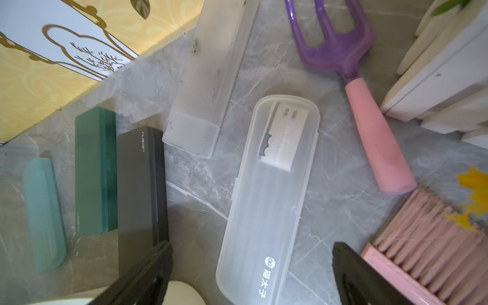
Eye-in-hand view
L/R offset to the purple-and-pink garden fork at <343, 52> from the tips?
A: 3.9 inches left
B: 3.9 inches right
B
Which direction along the image's vertical axis must the gripper shift to point at the printed label at <286, 140>?
A: down
B: up
B
How far in front of the end effector tip, along its axis, is the printed label at <286, 140>?
A: 1.9 inches
B: 4.8 inches
C: 1.2 inches
D: 3.0 inches
B
To get the purple-and-pink garden fork at <343, 52> straight ahead of the gripper, up or down in its camera view?
A: down
B: up
B
How far across, left or right, is the printed label at <286, 140> from the jaws?
A: 1.8 inches right
B: 1.8 inches left
A
